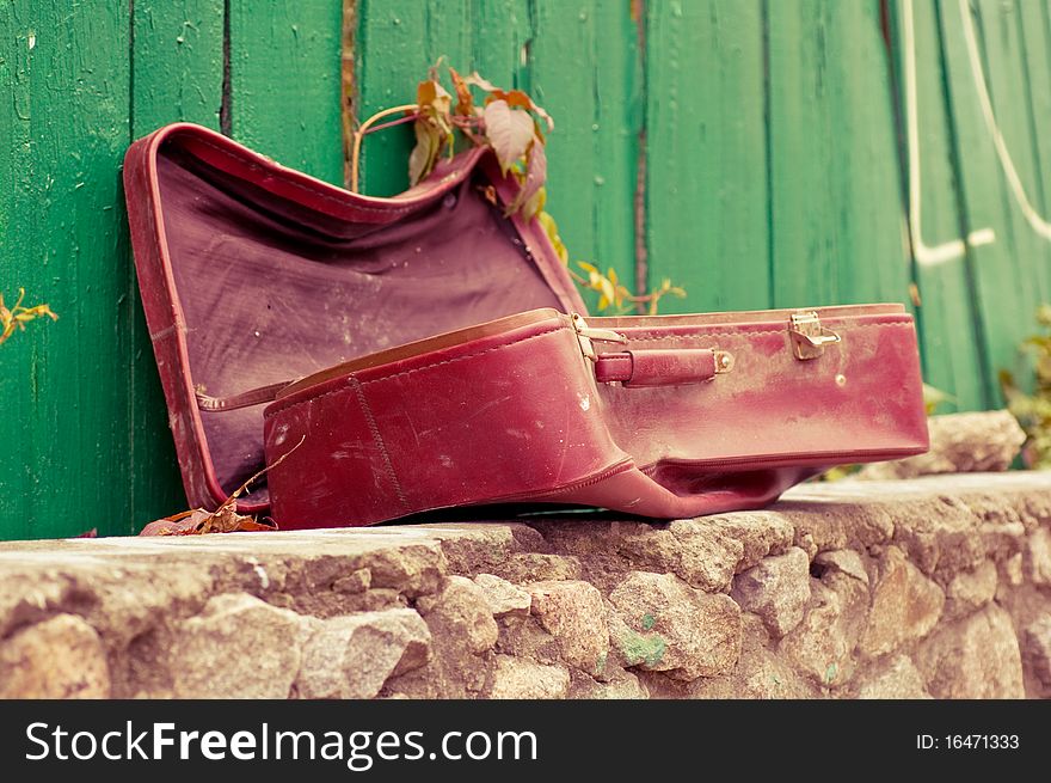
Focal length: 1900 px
Estimate the physical length of the rough stone block at (674, 626) from the picture. No need to be exact.
0.1 meters
